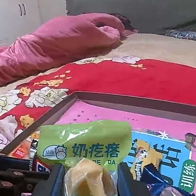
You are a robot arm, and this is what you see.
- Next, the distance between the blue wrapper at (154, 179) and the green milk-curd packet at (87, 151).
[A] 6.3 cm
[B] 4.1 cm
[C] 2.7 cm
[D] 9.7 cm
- [A]
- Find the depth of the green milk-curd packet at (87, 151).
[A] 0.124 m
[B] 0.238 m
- [A]
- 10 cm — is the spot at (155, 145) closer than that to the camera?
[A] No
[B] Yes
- [A]
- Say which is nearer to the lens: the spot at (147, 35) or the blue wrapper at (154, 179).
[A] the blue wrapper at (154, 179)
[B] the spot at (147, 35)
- [A]
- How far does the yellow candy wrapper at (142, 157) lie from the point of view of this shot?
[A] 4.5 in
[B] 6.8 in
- [B]
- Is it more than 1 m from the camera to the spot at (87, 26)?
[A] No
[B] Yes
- [A]
